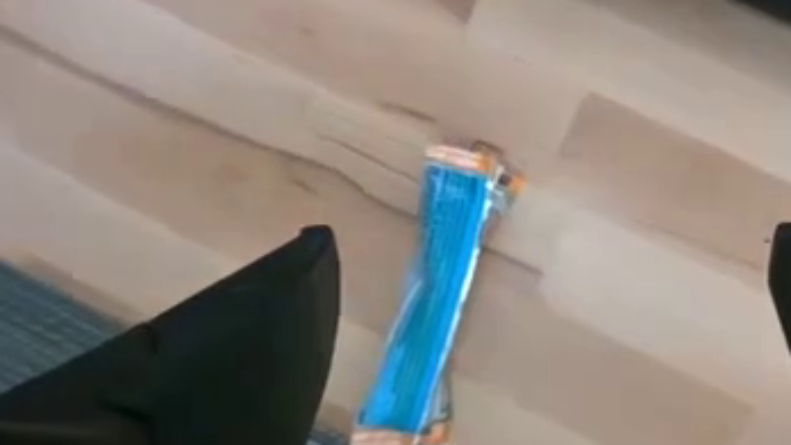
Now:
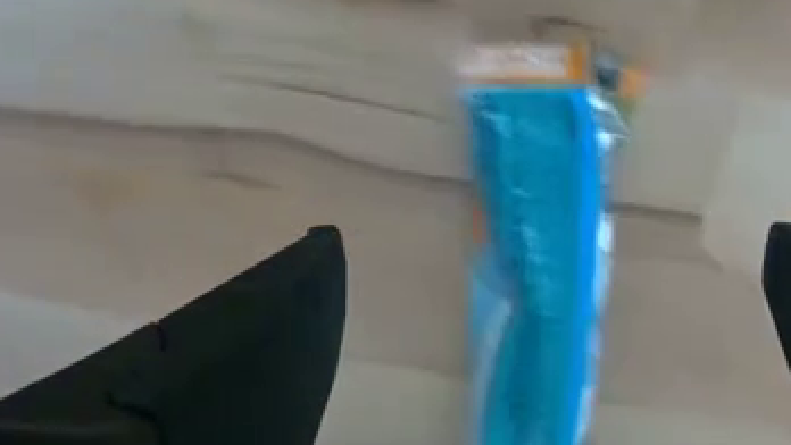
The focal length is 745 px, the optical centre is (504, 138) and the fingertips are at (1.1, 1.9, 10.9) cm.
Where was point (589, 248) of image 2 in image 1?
[465, 259]
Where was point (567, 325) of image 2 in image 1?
[444, 296]
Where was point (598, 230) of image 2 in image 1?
[473, 251]
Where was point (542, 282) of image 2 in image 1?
[437, 267]
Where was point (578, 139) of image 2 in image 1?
[474, 199]
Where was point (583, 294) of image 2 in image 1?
[456, 284]
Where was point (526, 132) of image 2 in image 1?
[449, 189]
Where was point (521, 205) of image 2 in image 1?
[436, 224]
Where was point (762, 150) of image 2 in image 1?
[579, 242]
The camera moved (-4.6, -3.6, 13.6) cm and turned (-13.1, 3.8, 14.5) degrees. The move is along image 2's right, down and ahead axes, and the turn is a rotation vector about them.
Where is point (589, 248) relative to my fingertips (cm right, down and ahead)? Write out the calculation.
Same point in image 1: (465, 259)
Lens distortion: small
Without the rotation = (465, 259) rotated by (13.1, -3.8, -14.5) degrees = (426, 102)
Disparity in x = 426 - 589 = -163 px
Pixels from centre = 426 - 504 = -78 px
Depth = (focal length * move right - pixels from centre * move ahead) / disparity = (745 * (-4.6) - (-78) * 13.6) / (-163) = (-3427 - (-1060.8)) / (-163) = -2366.2 / (-163) = 14.5 cm
Right of the camera = (x - centre x) * depth / focal length = (589 - 504) * 14.5 / 745 = 1.7 cm
Down from the camera = (y - centre y) * depth / focal length = (248 - 138) * 14.5 / 745 = 2.1 cm
Offset = (right, down, depth) - fingertips = (1.7, 2.1, 14.5) - (1.1, 1.9, 10.9) = (0.6, 0.2, 3.6) cm
Would closing now pinch that exact spot? no
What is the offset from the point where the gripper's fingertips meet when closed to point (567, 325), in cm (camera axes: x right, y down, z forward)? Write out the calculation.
Same point in image 1: (444, 296)
Lens distortion: small
Without the rotation = (444, 296) rotated by (13.1, -3.8, -14.5) degrees = (416, 141)
Disparity in y = 141 - 325 = -184 px
Pixels from centre = 141 - 138 = 3 px
Depth = (focal length * move down - pixels from centre * move ahead) / disparity = (745 * (-3.6) - 3 * 13.6) / (-184) = (-2682 - 40.8) / (-184) = -2722.8 / (-184) = 14.8 cm
Right of the camera = (x - centre x) * depth / focal length = (567 - 504) * 14.8 / 745 = 1.3 cm
Down from the camera = (y - centre y) * depth / focal length = (325 - 138) * 14.8 / 745 = 3.7 cm
Offset = (right, down, depth) - fingertips = (1.3, 3.7, 14.8) - (1.1, 1.9, 10.9) = (0.2, 1.8, 3.9) cm
Would closing now pinch that exact spot? no
